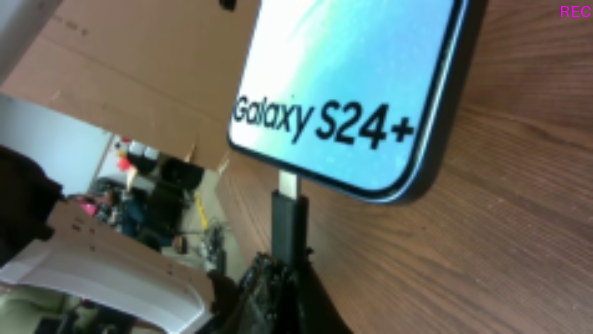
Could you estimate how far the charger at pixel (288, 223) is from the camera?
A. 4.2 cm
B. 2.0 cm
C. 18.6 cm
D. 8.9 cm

D

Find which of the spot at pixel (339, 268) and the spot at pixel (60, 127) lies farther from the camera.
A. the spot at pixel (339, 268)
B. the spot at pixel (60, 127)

B

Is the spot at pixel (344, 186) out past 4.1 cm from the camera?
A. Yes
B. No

A

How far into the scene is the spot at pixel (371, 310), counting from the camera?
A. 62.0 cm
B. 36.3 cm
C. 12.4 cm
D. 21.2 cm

B

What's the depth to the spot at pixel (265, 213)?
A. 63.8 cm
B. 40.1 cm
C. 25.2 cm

A

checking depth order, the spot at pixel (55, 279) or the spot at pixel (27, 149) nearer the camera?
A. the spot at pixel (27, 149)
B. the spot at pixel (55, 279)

B

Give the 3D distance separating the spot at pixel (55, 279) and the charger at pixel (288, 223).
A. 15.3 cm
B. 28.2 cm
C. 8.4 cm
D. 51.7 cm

B

